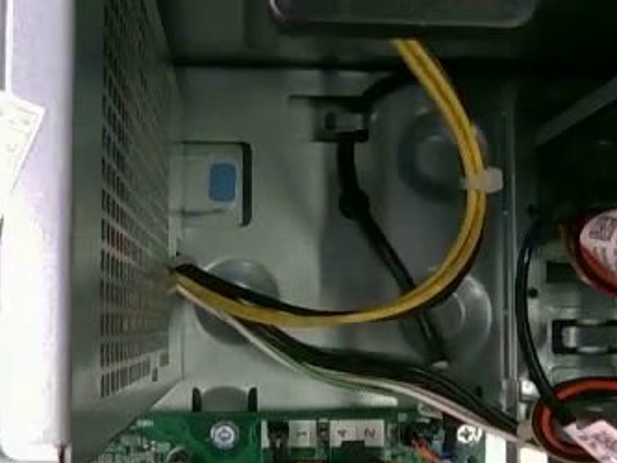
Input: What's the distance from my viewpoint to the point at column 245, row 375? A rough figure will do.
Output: The estimated depth of the point at column 245, row 375 from the camera is 9 in.
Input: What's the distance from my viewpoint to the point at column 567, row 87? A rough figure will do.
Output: The estimated depth of the point at column 567, row 87 from the camera is 9 in.
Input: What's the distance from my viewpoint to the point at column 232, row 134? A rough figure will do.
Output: The estimated depth of the point at column 232, row 134 from the camera is 9 in.
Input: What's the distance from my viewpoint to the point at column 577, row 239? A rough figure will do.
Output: The estimated depth of the point at column 577, row 239 from the camera is 7 in.
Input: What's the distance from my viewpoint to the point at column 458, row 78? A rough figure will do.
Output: The estimated depth of the point at column 458, row 78 from the camera is 10 in.
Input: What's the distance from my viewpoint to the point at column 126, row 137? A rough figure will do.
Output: The estimated depth of the point at column 126, row 137 from the camera is 5 in.
